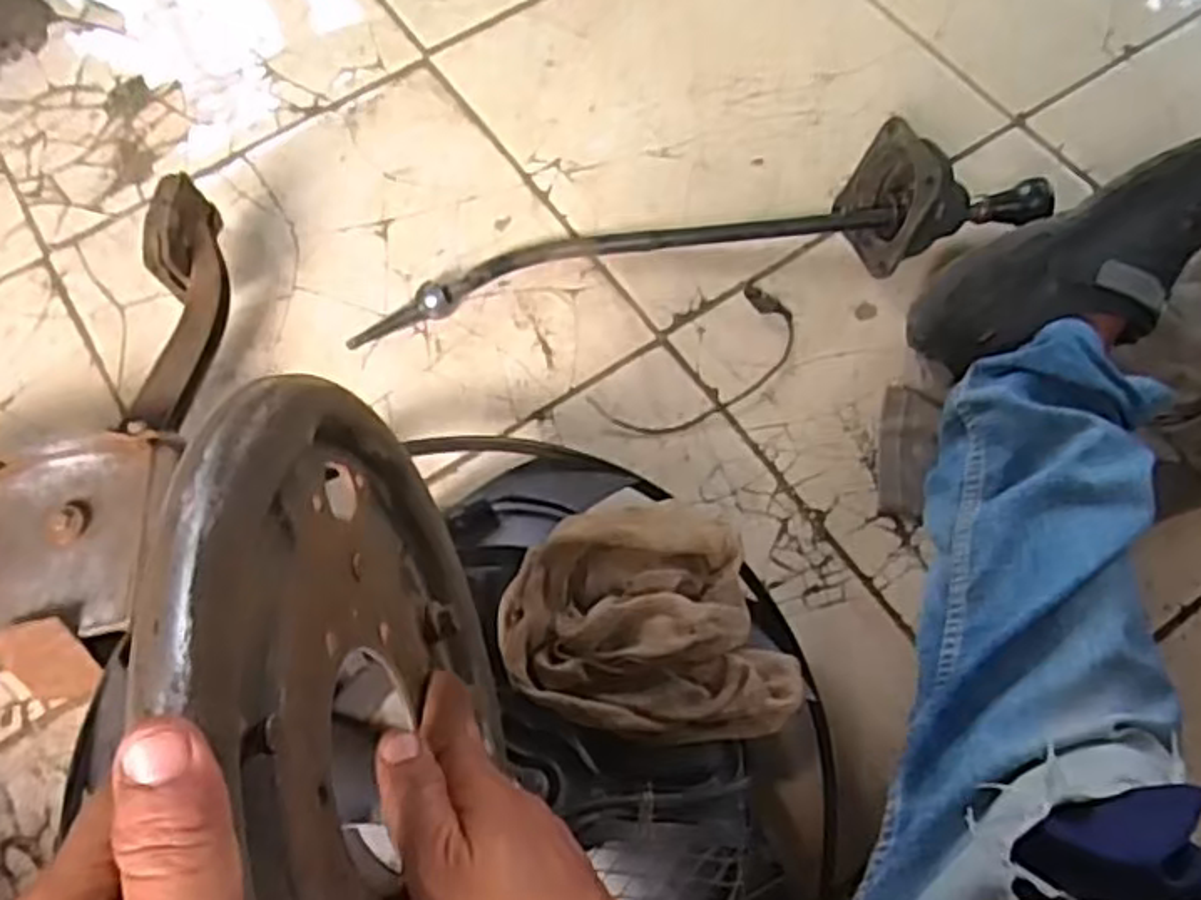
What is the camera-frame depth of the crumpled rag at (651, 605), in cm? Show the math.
Edge pixels: (504, 666), (800, 666)
Physical size across the view ~ 18.5 cm
Apparent size = 800 - 504 = 296 px
Focal length ~ 940 px
Distance = focal length * physical size / apparent size = 940 * 18.5 / 296 = 58.8 cm
